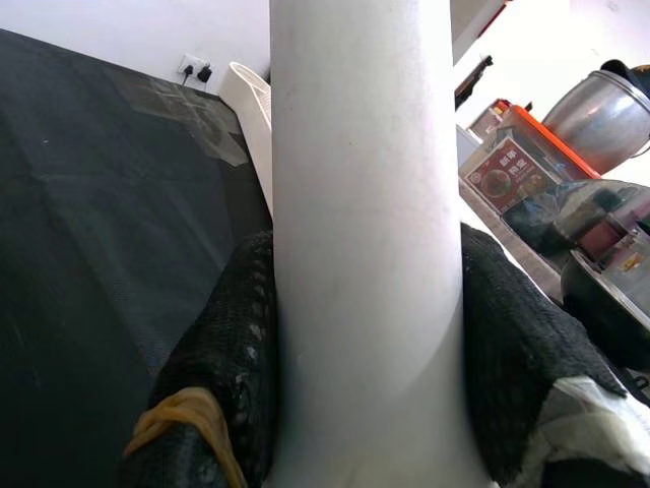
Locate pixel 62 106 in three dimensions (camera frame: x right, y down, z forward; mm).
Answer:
(-178, -87, 277)

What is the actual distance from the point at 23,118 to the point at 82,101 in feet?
0.188

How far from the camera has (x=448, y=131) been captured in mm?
71

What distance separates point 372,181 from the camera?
0.064 m

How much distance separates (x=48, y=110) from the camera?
0.866ft

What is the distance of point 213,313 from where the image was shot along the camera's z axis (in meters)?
0.063

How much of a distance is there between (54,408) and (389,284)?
0.161 metres

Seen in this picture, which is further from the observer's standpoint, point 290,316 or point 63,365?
point 63,365

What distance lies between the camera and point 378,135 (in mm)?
65

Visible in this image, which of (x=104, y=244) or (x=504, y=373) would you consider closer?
(x=504, y=373)

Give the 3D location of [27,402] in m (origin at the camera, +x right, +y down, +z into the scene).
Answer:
(-0.114, 0.064, 0.157)

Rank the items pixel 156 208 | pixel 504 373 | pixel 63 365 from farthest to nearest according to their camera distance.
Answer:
pixel 156 208
pixel 63 365
pixel 504 373

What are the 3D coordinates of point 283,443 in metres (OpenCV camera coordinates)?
(-0.007, 0.035, 0.068)

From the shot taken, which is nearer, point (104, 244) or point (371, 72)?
point (371, 72)

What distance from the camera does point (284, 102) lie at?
0.237ft

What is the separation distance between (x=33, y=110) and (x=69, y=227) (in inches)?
4.01

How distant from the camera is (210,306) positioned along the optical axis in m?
0.065

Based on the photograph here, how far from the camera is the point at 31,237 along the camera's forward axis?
0.194 m

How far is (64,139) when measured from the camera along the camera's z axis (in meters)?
0.253

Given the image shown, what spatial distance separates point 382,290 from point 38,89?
0.307 meters

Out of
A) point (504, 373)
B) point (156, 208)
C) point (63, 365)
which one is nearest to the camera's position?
point (504, 373)

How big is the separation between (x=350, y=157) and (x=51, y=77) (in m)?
0.317
